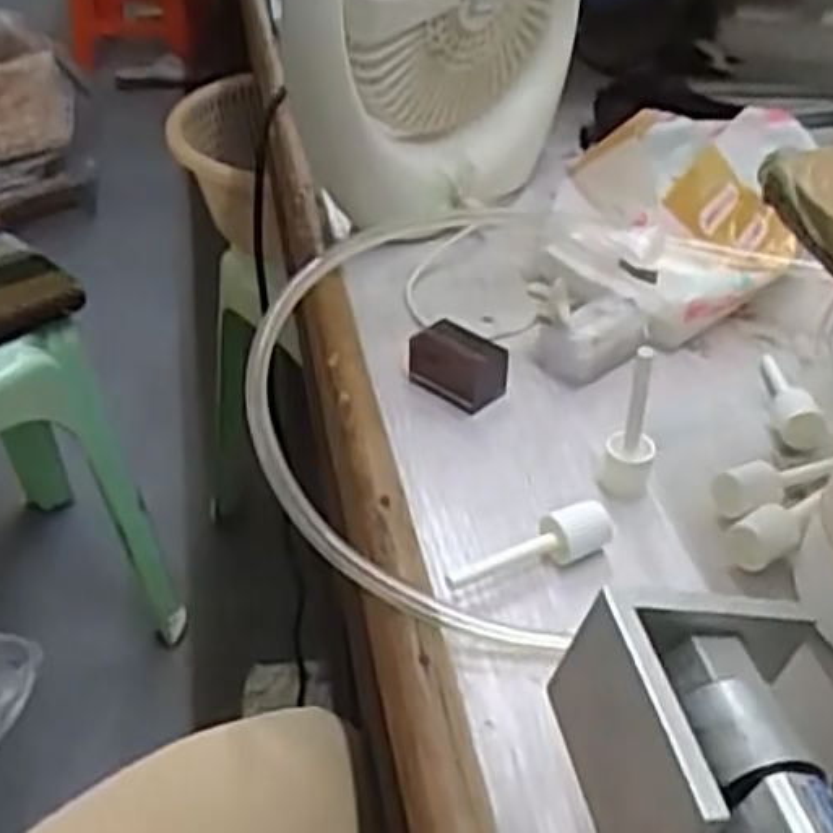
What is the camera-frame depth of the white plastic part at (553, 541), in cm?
37.7
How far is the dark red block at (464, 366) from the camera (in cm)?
46.7
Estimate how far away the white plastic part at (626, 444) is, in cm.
39.8
